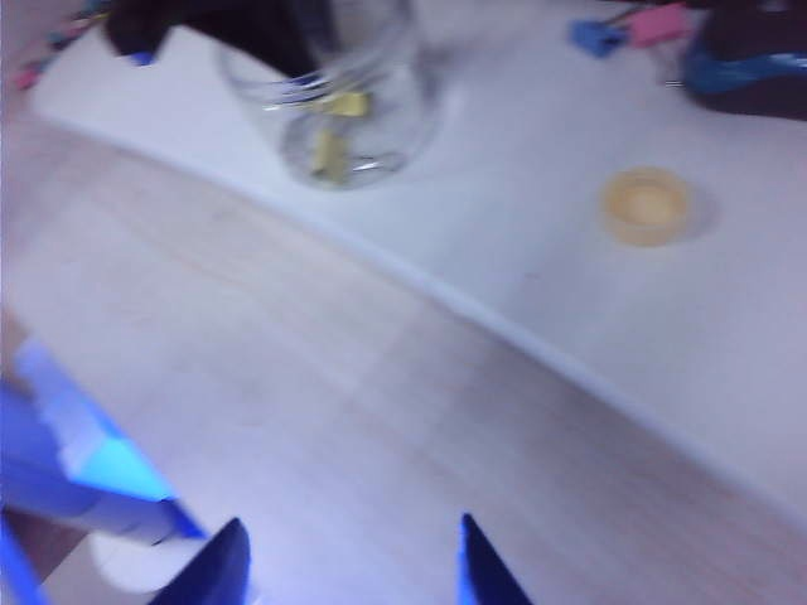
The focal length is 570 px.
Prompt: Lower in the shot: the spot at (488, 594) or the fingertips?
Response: the spot at (488, 594)

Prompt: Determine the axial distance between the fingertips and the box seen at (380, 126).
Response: 26.2 centimetres

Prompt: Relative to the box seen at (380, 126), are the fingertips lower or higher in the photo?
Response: lower

